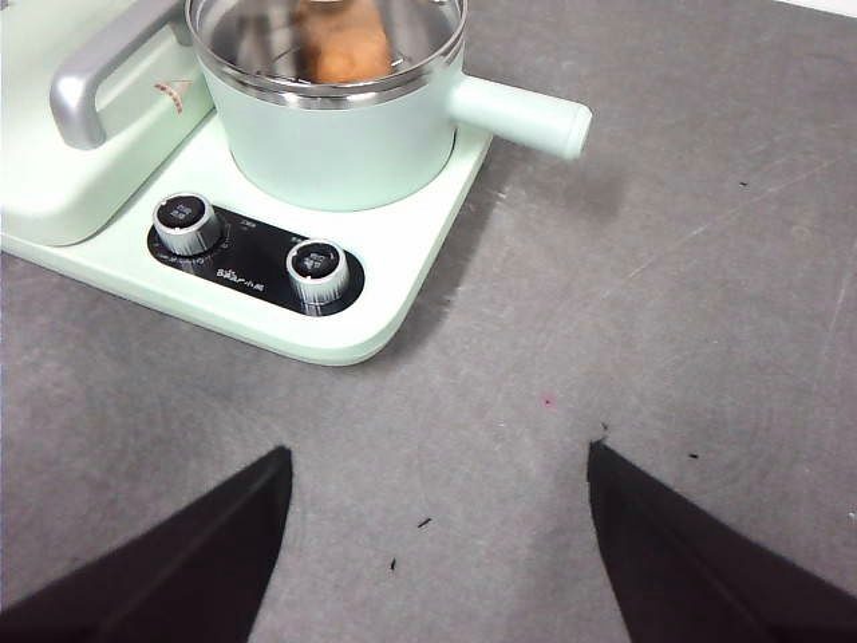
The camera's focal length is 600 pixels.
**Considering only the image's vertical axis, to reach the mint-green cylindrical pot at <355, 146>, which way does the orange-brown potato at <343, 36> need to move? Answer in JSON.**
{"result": "down"}

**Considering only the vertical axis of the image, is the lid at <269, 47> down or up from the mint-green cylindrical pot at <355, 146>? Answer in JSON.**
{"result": "up"}

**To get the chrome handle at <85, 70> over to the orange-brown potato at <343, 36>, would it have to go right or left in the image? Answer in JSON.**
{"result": "right"}

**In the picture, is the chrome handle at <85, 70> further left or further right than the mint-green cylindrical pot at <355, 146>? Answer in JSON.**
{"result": "left"}

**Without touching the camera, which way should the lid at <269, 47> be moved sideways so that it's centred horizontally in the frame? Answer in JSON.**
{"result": "right"}

